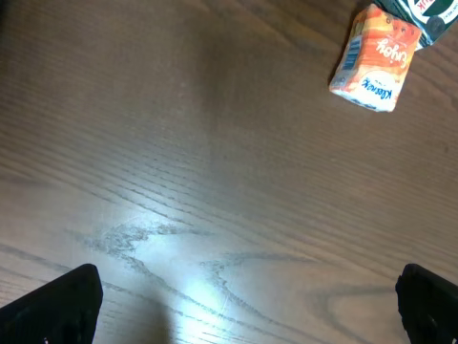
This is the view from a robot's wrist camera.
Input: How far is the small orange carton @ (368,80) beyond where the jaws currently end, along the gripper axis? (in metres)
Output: About 0.188 m
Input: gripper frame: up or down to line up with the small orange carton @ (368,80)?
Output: Up
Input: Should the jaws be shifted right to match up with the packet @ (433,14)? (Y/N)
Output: Y
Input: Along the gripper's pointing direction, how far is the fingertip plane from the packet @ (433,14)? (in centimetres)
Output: About 21.5 cm
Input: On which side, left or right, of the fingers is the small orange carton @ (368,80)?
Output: Right
